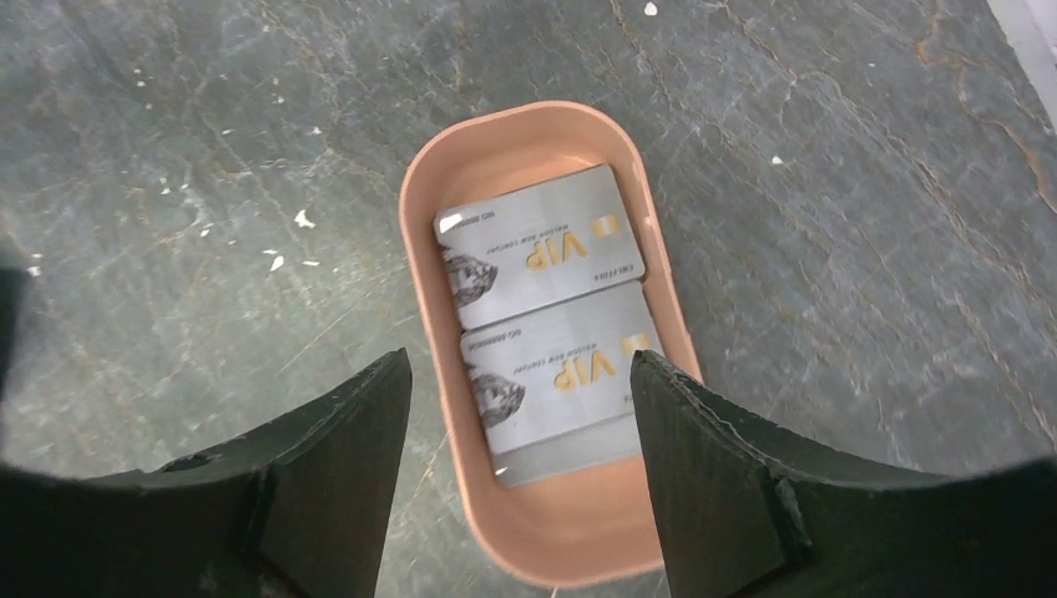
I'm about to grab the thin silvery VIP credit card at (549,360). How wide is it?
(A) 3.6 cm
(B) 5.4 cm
(B)
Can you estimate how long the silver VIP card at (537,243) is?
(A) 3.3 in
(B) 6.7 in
(A)
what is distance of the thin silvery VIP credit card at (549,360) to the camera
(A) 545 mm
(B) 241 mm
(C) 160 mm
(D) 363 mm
(B)
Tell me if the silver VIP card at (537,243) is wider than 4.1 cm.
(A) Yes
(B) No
(A)
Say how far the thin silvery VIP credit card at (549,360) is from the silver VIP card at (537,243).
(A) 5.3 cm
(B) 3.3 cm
(A)
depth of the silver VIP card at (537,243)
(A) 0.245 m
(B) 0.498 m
(A)
